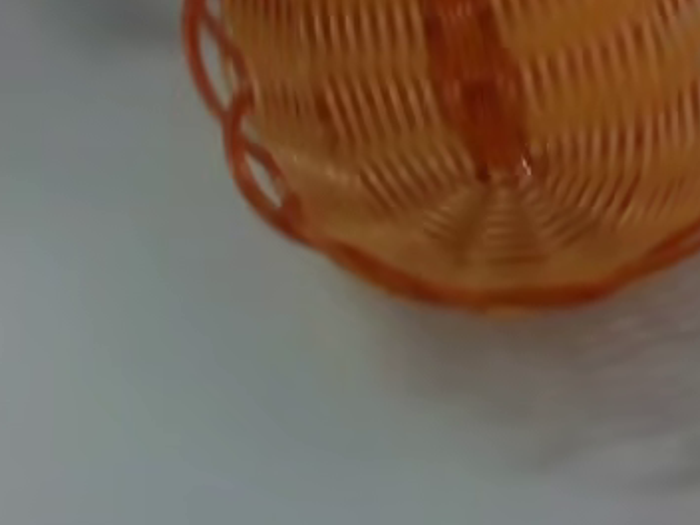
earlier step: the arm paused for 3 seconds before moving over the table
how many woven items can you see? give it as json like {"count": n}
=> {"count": 1}
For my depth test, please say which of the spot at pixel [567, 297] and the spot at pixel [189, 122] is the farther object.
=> The spot at pixel [189, 122].
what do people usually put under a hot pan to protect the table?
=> a trivet
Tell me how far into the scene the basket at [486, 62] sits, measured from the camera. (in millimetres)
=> 292 millimeters.
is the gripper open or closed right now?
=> can't tell, it's not in view
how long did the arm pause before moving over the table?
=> 3 seconds
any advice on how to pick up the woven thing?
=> grip it gently by the rim so the weave doesn't bend or get crushed.
